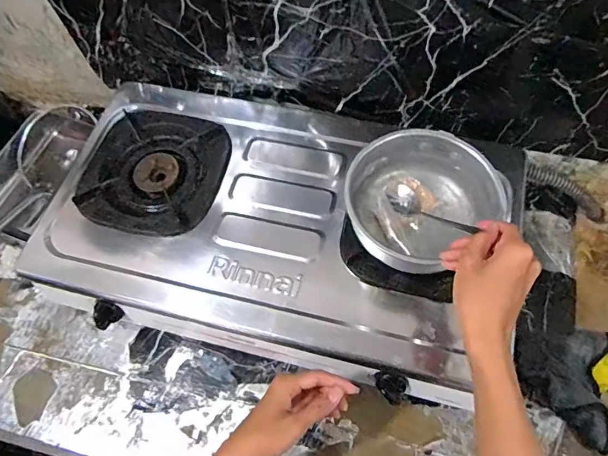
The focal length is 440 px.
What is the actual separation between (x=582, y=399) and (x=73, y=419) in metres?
0.73

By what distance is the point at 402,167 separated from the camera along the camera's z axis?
612mm

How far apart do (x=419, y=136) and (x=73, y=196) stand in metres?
0.51

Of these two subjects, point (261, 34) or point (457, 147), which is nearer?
point (457, 147)

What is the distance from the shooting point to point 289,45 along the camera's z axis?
0.65 meters

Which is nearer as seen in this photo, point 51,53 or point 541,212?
point 541,212

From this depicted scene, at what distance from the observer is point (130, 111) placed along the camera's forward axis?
0.72 meters

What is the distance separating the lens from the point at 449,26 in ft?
1.80

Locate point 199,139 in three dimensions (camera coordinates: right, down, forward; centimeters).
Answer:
(-16.8, -14.1, 71.3)

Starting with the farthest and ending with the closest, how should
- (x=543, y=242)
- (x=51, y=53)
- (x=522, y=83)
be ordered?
(x=51, y=53)
(x=543, y=242)
(x=522, y=83)

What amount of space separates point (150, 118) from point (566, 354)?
725mm

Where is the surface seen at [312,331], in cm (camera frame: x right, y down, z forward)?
(1.5, 16.6, 69.6)

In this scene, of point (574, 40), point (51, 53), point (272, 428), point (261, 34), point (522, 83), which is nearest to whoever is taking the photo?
point (272, 428)

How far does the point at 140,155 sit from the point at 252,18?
0.914 feet

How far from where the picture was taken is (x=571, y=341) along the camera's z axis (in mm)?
616

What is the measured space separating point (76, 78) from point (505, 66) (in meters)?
0.75

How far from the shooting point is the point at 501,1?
502 mm

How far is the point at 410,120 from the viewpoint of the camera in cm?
71.4

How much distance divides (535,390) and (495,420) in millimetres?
298

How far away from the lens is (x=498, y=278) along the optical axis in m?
0.39

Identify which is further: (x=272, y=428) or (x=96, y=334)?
(x=96, y=334)

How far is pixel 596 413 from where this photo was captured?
0.58 m

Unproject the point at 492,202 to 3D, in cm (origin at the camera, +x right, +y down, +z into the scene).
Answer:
(24.8, -3.3, 56.6)
